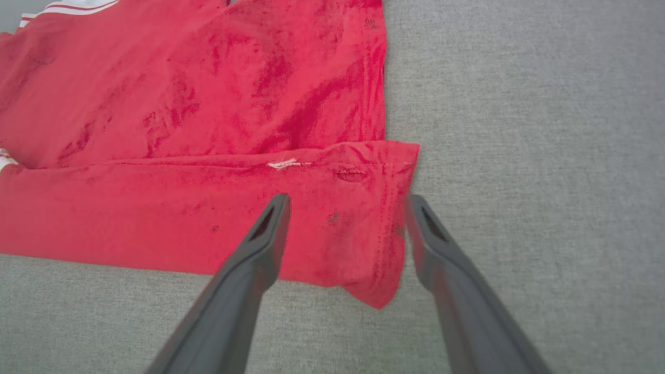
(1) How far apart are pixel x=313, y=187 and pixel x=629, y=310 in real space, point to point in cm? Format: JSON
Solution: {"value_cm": 18.0}
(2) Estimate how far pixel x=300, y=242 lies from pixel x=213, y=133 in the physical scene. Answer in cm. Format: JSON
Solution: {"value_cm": 10.2}
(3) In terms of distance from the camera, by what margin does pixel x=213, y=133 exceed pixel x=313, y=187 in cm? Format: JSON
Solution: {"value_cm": 2.9}
